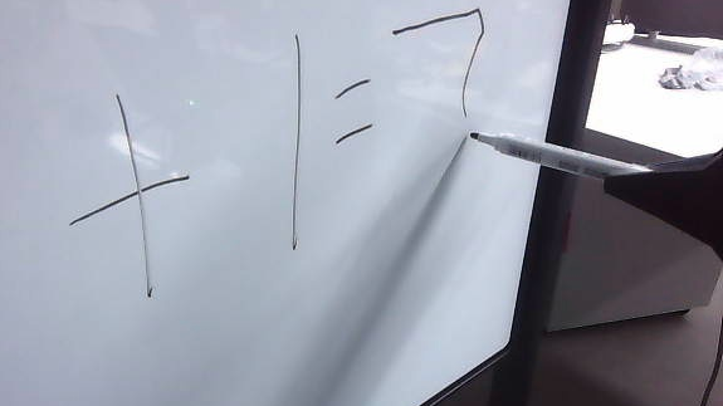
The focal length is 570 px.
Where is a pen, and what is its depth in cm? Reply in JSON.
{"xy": [567, 160], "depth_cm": 38.3}
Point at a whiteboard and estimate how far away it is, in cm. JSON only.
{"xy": [101, 389], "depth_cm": 31.2}
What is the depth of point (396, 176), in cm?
39.9
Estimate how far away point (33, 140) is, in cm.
24.2
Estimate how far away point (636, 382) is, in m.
1.433
